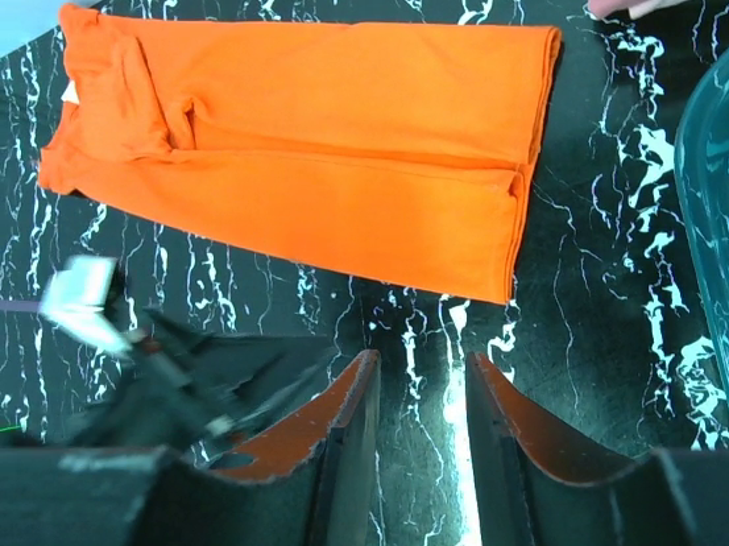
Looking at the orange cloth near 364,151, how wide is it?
~22.2 cm.
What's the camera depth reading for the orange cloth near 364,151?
~45.5 cm.
